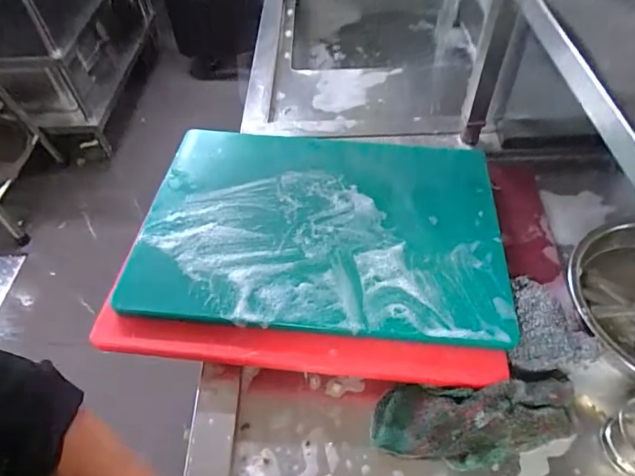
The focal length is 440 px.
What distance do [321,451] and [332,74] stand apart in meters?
0.824

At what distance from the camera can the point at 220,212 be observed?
2.123 feet

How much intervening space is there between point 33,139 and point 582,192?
204.1 centimetres

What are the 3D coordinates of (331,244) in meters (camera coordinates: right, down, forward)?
(0.019, 0.009, 0.610)

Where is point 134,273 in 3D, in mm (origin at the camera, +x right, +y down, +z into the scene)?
(-235, 45, 576)

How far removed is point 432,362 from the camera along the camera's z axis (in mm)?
515

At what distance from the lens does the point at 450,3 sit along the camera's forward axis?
46.99 inches

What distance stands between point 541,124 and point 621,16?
0.196 m

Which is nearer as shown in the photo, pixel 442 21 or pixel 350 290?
pixel 350 290

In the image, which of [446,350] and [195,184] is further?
[195,184]

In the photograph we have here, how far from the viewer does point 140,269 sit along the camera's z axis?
0.580 metres

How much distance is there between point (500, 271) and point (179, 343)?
16.60 inches

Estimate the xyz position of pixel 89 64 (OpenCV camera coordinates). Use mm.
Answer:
(-1059, -806, 2086)

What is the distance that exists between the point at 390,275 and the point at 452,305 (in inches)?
3.35

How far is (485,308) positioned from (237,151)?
44.7 cm

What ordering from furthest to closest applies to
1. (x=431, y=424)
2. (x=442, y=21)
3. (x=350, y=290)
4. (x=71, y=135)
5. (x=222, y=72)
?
(x=222, y=72) → (x=71, y=135) → (x=442, y=21) → (x=350, y=290) → (x=431, y=424)

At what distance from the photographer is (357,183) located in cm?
67.8

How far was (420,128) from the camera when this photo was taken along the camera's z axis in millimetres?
862

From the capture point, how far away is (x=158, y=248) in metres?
0.599

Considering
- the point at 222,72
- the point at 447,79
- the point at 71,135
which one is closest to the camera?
the point at 447,79

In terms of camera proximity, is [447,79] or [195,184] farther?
[447,79]

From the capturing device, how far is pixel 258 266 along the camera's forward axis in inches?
22.96

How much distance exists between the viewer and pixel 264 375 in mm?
570
